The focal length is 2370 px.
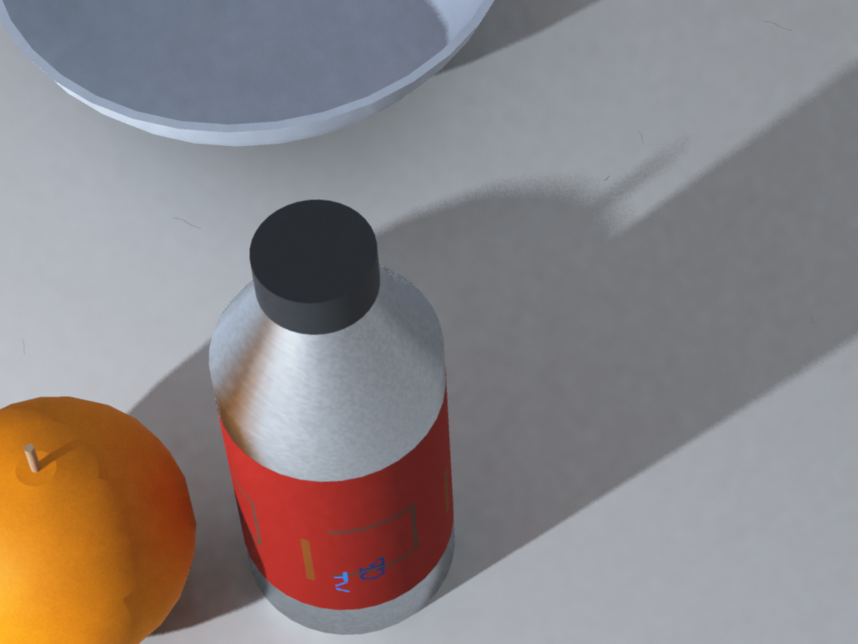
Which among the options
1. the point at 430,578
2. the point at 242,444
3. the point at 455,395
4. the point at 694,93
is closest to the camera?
the point at 242,444

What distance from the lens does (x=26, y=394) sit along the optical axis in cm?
70.1

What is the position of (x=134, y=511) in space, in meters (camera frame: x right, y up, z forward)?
(-0.076, -0.049, 0.609)

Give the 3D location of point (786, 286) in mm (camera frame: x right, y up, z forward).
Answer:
(107, 11, 713)

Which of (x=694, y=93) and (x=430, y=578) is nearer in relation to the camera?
(x=430, y=578)

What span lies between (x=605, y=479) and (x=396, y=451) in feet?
0.368

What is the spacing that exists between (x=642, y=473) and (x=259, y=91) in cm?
18.3

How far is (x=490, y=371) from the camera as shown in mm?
699

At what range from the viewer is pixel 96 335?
71.2 centimetres

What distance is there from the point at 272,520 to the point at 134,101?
0.615ft

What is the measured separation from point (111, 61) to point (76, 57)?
0.013 m

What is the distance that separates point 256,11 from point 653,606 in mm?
249

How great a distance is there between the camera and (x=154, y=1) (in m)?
0.781

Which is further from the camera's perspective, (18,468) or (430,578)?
(430,578)

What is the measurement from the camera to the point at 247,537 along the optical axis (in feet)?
2.095

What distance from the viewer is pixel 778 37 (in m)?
0.768

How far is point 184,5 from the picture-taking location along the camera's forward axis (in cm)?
78.0

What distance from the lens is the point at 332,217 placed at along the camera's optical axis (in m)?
0.559

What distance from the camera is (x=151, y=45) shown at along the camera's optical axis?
770mm

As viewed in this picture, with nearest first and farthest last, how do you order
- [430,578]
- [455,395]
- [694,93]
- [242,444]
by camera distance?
[242,444] < [430,578] < [455,395] < [694,93]

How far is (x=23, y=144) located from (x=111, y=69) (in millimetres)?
37

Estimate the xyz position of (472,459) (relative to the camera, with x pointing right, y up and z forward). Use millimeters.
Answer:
(12, -39, 683)

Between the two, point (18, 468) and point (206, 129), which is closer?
point (18, 468)
